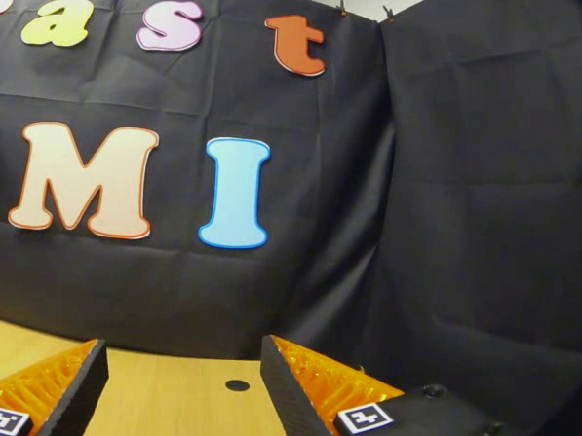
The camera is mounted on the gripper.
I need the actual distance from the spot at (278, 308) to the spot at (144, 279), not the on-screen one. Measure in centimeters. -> About 38.4 centimeters
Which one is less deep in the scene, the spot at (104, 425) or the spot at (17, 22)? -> The spot at (104, 425)
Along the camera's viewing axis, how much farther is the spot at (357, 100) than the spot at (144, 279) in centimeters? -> About 26.2 centimeters
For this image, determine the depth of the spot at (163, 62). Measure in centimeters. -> About 72.7 centimeters
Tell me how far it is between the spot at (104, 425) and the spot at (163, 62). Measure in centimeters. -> About 101.2 centimeters
